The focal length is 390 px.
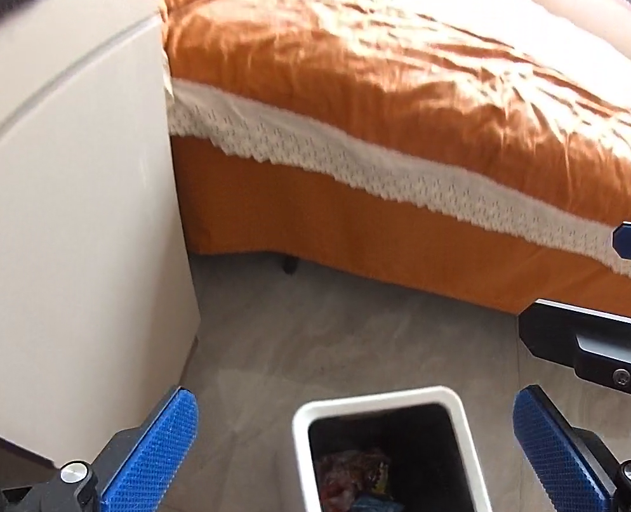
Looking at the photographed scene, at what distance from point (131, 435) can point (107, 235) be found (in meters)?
0.274

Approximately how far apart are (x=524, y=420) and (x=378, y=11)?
0.764 m

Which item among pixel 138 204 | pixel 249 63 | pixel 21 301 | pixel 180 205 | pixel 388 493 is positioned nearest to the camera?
pixel 21 301

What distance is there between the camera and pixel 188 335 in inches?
24.54

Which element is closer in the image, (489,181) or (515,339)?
(489,181)

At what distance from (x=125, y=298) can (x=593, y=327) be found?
1.291 ft

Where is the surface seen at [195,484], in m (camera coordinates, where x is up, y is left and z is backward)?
(-0.388, 0.218, -0.571)

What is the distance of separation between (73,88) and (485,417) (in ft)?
2.783

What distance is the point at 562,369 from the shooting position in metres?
0.791

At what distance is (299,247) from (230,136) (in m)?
0.264

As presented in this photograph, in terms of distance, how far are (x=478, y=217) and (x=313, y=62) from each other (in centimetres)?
32.7

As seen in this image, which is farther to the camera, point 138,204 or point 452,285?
point 452,285

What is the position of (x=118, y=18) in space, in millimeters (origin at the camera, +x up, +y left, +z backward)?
(176, 148, -222)

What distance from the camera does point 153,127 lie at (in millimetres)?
342

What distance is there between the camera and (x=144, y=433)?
0.269 feet

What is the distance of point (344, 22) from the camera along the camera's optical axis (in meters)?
0.563

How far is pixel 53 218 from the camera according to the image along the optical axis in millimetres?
227

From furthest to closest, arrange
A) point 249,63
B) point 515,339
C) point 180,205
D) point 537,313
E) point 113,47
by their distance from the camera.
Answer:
point 515,339 → point 180,205 → point 249,63 → point 113,47 → point 537,313

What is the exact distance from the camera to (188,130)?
516 millimetres

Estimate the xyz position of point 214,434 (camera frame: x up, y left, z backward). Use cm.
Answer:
(-31.7, 18.7, -63.5)

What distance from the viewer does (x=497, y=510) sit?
58.2 centimetres

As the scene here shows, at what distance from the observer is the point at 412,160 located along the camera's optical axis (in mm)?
506

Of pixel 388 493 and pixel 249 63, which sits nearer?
pixel 249 63
